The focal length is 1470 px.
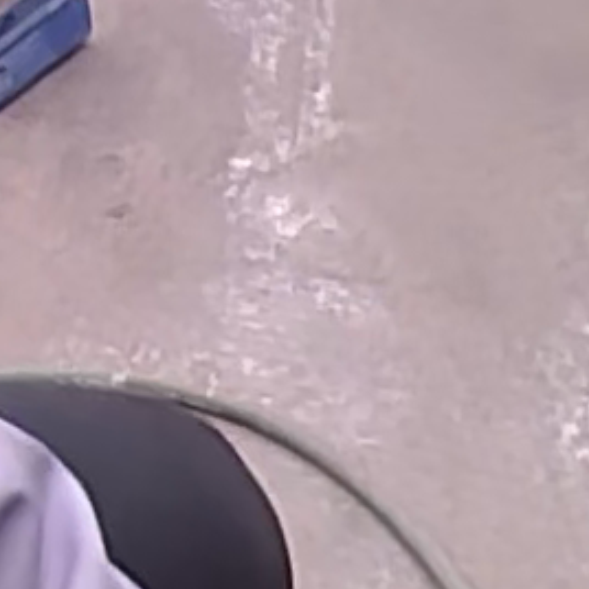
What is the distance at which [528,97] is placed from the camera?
1.21 meters

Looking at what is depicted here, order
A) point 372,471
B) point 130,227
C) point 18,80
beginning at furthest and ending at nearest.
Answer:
point 18,80 > point 130,227 > point 372,471

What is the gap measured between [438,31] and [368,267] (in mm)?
310

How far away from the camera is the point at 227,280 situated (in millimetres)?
1039

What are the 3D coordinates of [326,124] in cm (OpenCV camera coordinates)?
(2.6, -13.8, 117.7)

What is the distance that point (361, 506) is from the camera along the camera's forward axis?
881 mm

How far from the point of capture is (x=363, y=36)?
1266mm

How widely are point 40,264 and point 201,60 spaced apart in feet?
0.87

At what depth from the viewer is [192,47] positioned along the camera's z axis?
125.1 cm

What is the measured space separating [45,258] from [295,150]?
22.0cm

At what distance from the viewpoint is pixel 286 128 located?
1.18 meters

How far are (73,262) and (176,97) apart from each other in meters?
0.19

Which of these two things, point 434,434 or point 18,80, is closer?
point 434,434

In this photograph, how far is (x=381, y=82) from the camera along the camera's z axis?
1.20 m

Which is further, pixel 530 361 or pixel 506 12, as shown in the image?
pixel 506 12

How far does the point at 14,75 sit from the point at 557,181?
445 millimetres

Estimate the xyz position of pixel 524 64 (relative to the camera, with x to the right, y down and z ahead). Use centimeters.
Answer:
(19.5, -19.5, 123.5)

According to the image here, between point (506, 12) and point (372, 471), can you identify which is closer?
point (372, 471)

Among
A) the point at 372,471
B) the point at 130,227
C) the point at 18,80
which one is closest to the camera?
the point at 372,471

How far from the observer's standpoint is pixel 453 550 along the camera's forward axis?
2.819ft

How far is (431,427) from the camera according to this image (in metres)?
0.94

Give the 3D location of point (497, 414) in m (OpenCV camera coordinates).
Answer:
(0.130, 0.076, 0.946)

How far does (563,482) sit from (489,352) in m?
0.12
